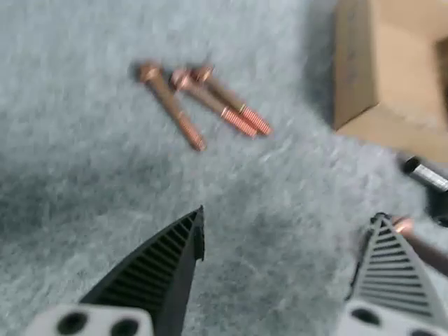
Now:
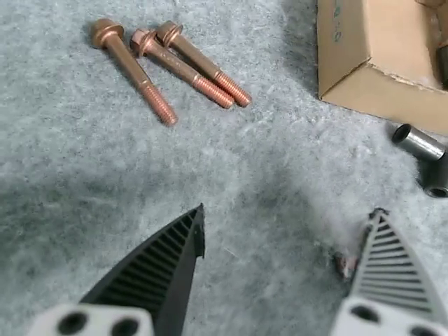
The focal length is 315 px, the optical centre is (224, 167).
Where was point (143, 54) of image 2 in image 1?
[179, 90]
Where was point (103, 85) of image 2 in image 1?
[145, 115]
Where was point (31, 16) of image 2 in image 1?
[88, 55]
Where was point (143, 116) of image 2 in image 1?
[177, 143]
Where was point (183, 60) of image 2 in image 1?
[213, 95]
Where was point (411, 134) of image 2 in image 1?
[420, 165]
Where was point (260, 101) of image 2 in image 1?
[280, 132]
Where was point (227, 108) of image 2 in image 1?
[250, 137]
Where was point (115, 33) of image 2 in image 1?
[158, 71]
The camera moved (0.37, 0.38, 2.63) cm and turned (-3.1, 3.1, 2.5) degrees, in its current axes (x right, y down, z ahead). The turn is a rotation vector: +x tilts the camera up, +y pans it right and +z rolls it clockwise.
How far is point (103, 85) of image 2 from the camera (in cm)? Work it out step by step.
Match in image 1: (145, 115)
Lens distortion: small
Without the rotation = (145, 115) rotated by (3.1, -3.1, -2.5) degrees = (123, 100)
Shift in x = 123 - 103 = 20 px
Pixels from centre = 123 - 224 = -101 px
Depth = (focal length * move right - pixels from centre * move ahead) / shift = (315 * 0.37 - (-101) * 2.63) / 20 = (116.55 - (-265.63)) / 20 = 382.18 / 20 = 19.1 cm
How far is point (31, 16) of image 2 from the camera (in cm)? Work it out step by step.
Match in image 1: (88, 55)
Lens distortion: small
Without the rotation = (88, 55) rotated by (3.1, -3.1, -2.5) degrees = (59, 39)
Shift in x = 59 - 31 = 28 px
Pixels from centre = 59 - 224 = -165 px
Depth = (focal length * move right - pixels from centre * move ahead) / shift = (315 * 0.37 - (-165) * 2.63) / 28 = (116.55 - (-433.95)) / 28 = 550.5 / 28 = 19.7 cm
